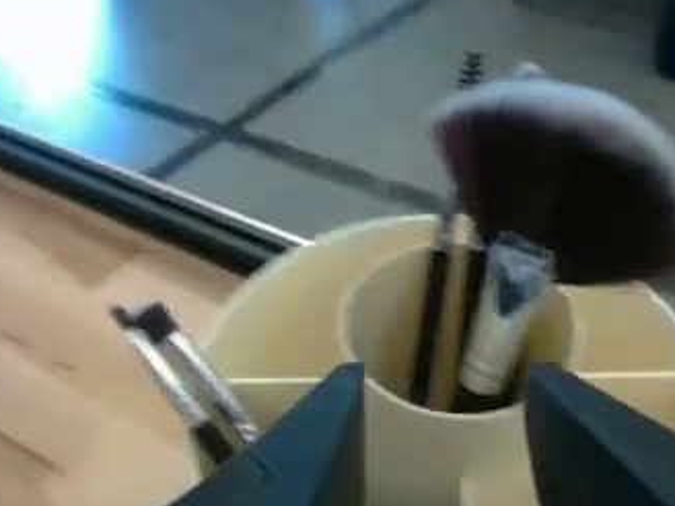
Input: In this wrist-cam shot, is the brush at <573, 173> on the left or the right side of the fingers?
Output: Right!
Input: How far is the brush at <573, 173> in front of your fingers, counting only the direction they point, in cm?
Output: About 5 cm.
